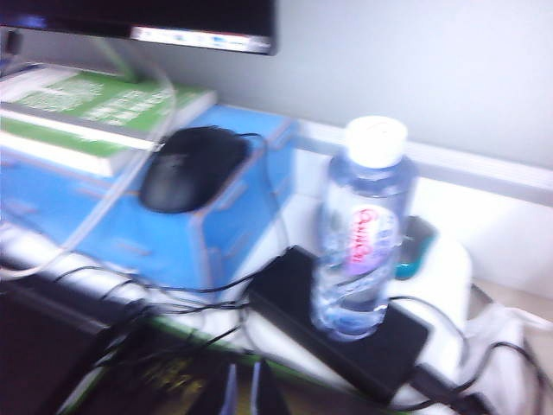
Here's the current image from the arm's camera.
How far does the arm still need to advance before the fingertips are even with the flat black power brick at column 361, row 361?
~145 mm

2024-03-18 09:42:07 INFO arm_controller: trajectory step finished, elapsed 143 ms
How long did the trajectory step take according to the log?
The trajectory step took 143 ms.

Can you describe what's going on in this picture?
A clear plastic bottle with a white cap stands on a flat black object on a cluttered desk. Beside it, a black mouse and some green and white books rest on a blue box, with dark cables running across the desk. The lower edge of a screen shows at the top.

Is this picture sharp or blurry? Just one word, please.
Blurry

You're trying to reach the flat black power brick at column 361, row 361. Move left or right?
right

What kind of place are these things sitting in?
A cluttered desk

